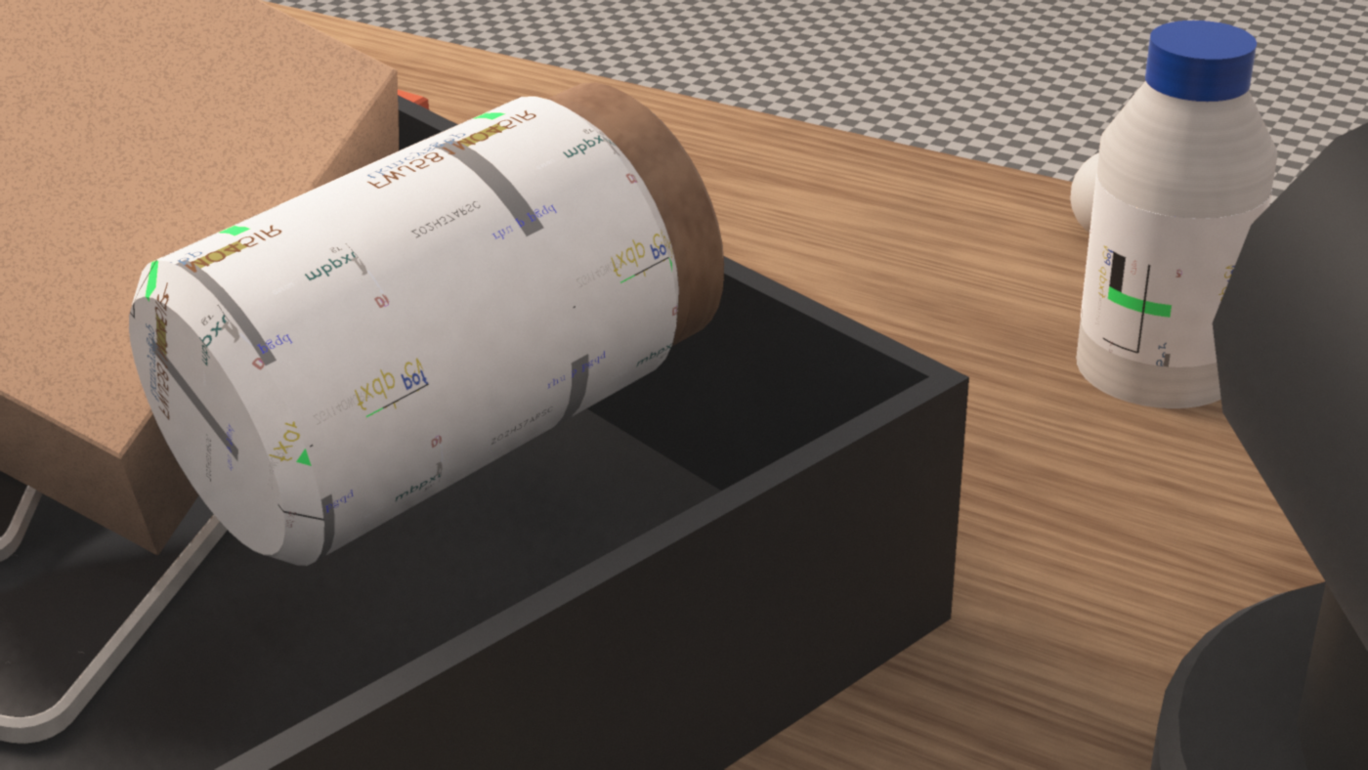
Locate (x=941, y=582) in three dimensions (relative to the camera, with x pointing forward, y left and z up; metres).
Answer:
(0.483, -0.066, -0.051)

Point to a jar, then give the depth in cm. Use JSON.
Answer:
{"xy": [424, 315], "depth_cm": 40.5}

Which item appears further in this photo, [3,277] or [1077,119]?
[1077,119]

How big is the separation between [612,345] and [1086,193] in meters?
0.275

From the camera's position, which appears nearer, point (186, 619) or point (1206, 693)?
point (1206, 693)

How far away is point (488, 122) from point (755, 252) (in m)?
0.236

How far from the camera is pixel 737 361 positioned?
51.1 centimetres

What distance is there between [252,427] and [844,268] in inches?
12.15

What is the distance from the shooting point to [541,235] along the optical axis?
42.3cm

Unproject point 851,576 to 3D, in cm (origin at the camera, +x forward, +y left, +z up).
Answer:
(45.3, -4.0, -4.6)

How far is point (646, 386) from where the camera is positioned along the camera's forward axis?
21.60 inches

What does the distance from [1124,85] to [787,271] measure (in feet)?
6.165

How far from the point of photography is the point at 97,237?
463 millimetres

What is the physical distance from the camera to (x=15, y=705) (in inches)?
17.89

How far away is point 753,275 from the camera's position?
499mm

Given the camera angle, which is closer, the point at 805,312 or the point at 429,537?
the point at 805,312

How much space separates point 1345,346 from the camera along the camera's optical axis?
1.130 ft

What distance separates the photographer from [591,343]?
43.3cm
